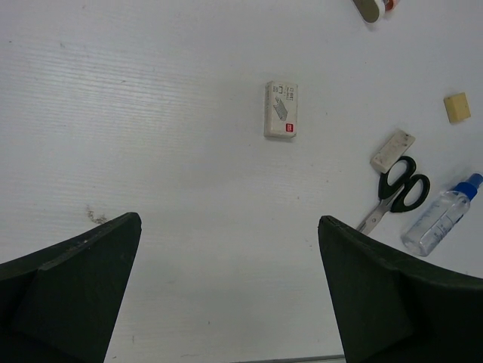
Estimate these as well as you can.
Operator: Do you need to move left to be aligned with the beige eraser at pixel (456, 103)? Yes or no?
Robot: No
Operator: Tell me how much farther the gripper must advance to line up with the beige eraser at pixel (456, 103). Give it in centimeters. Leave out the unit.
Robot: 22.5
